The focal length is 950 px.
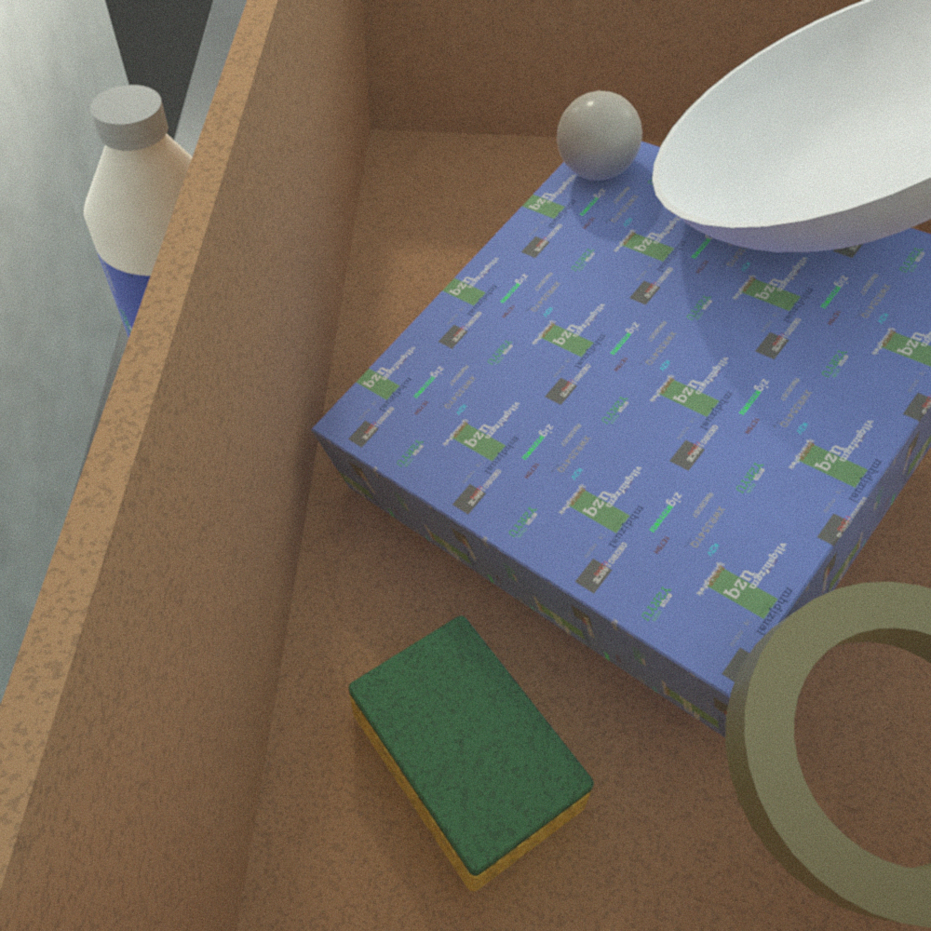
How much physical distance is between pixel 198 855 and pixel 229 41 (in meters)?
0.660

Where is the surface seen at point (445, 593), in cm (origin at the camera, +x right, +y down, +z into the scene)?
(-1.0, 6.2, 45.9)

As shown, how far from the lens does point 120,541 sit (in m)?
0.226

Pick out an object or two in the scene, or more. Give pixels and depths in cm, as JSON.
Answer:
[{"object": "sponge", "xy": [469, 750], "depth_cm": 38.2}, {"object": "box", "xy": [650, 424], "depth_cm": 40.6}]

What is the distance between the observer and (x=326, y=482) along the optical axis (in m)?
0.498

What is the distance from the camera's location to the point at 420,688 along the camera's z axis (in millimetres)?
397

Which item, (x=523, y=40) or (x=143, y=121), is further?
(x=523, y=40)

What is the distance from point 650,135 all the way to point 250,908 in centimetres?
56.1

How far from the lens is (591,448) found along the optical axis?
40.7 cm

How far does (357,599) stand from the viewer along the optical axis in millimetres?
456

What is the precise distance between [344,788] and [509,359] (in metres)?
0.204

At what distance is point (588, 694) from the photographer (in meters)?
0.430

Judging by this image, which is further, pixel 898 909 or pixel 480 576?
pixel 480 576

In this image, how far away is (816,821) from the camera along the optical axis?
0.299 m

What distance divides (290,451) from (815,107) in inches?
12.15

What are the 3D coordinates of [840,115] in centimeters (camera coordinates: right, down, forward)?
(18.4, -17.2, 46.5)

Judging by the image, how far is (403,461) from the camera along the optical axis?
1.403 feet
